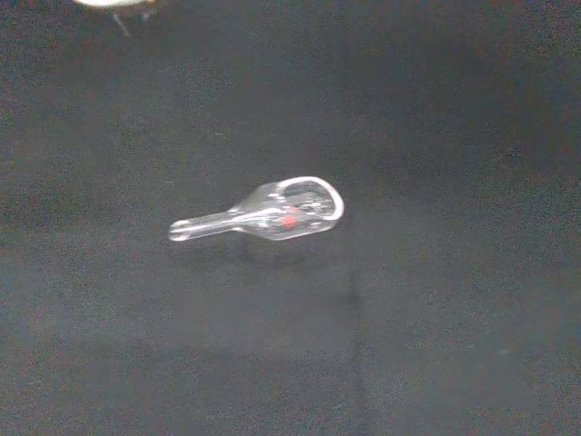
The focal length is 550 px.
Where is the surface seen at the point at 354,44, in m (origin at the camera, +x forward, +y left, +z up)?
(0.454, -0.050, 0.142)

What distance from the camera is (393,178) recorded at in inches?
15.42

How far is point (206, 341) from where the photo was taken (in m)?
0.305

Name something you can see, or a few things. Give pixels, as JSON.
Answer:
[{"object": "small clear glass scoop", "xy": [273, 213]}]

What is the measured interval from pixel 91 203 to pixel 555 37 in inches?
17.23

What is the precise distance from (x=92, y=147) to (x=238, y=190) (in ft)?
0.311

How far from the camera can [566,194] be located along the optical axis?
41.9 centimetres

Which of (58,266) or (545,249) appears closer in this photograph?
(58,266)

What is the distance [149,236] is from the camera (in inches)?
12.95

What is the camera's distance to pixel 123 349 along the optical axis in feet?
0.966

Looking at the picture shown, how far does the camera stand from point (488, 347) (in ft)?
1.116

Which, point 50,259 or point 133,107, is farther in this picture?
point 133,107

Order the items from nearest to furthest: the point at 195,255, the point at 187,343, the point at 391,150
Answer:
the point at 187,343, the point at 195,255, the point at 391,150

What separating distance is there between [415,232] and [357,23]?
0.201 m

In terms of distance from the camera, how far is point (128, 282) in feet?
1.026

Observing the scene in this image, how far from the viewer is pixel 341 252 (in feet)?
1.155

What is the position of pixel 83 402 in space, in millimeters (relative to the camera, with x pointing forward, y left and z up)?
(278, 104, -91)

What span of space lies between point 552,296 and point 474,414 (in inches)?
4.13
